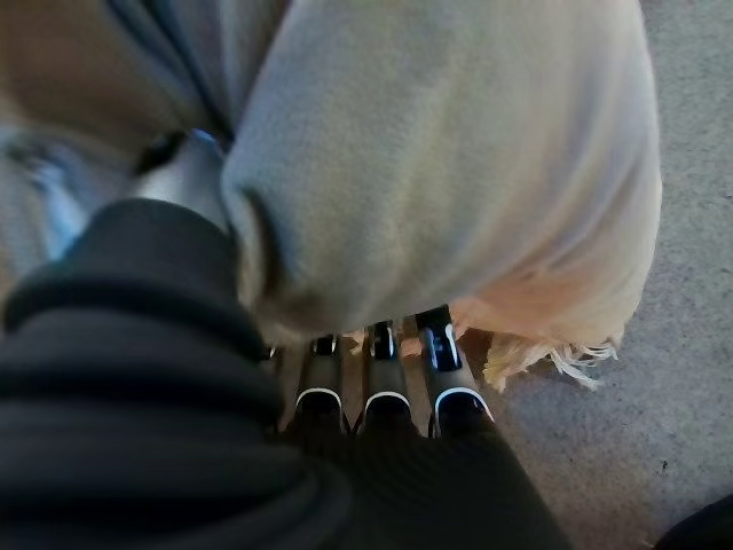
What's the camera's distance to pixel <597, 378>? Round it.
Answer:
Around 11 inches
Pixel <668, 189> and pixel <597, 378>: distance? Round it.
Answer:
Around 6 inches
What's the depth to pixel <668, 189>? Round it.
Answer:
Around 11 inches
